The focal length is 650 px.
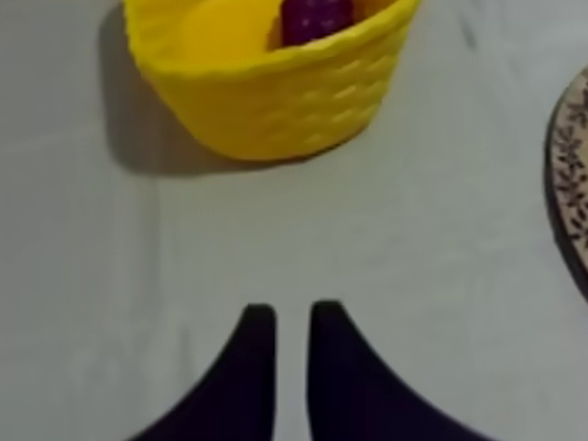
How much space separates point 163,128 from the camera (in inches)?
19.46

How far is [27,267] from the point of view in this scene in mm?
438

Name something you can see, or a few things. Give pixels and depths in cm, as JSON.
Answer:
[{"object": "yellow basket", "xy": [282, 116], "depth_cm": 41.0}]

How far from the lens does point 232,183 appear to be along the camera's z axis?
0.460m

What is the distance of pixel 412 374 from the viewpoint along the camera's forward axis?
372 millimetres

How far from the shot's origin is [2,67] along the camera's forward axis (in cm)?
55.9

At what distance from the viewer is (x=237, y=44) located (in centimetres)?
53.2

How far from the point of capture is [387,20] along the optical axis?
0.373 m

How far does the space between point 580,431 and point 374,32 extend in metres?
0.267

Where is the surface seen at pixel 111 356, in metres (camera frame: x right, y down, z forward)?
(-0.116, 0.087, 0.396)

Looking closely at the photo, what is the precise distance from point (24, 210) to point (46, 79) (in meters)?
0.142

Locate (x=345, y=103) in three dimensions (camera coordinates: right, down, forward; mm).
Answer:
(34, -77, 424)

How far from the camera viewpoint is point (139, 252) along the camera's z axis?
0.436 m

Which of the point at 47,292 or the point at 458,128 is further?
the point at 458,128

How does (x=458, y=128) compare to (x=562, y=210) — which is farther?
(x=458, y=128)

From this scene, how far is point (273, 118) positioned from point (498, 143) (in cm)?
16.9

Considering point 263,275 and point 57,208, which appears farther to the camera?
point 57,208

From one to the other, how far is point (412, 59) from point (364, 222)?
0.159 meters
